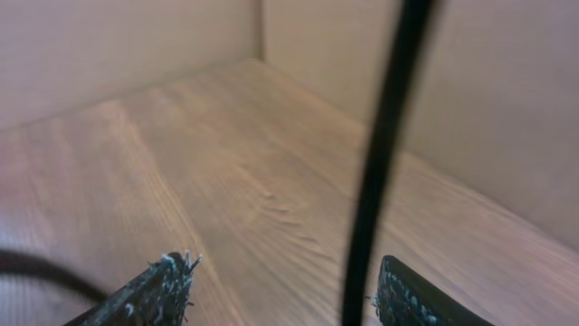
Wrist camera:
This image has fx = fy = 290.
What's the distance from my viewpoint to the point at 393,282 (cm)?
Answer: roughly 8.2 cm
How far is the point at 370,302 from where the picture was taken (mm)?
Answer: roughly 326 mm
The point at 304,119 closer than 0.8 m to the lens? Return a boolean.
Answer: true
